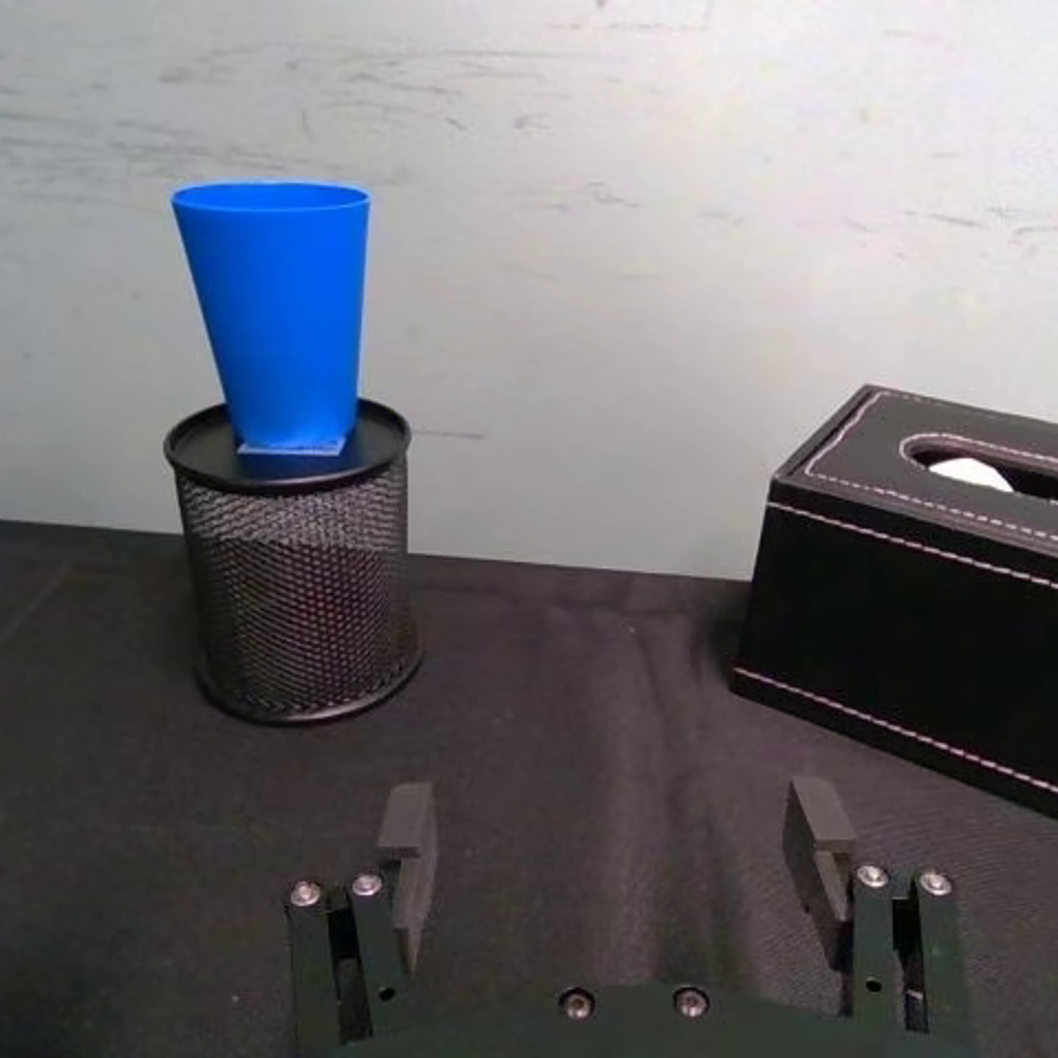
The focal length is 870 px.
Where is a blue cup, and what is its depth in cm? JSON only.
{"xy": [276, 252], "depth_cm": 26.1}
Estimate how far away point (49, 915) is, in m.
0.24
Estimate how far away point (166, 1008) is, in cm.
22.2
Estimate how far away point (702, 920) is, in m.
0.25
